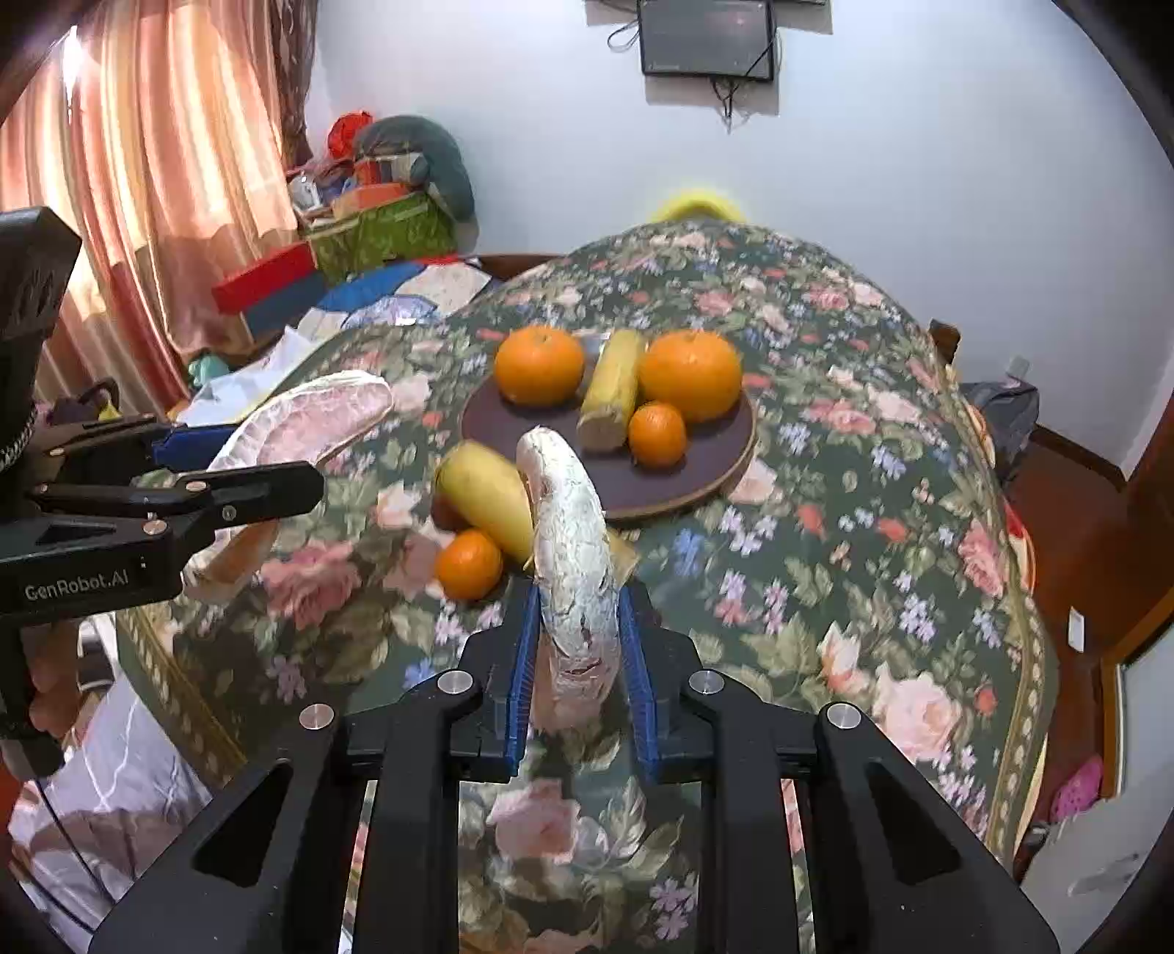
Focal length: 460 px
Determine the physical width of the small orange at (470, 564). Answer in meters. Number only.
0.034

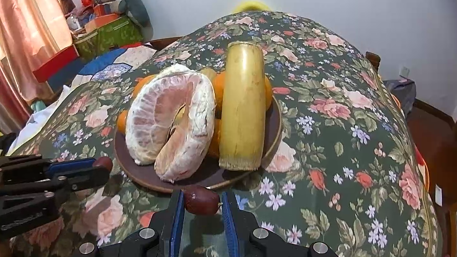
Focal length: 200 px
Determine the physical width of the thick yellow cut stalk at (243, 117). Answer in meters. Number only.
0.033

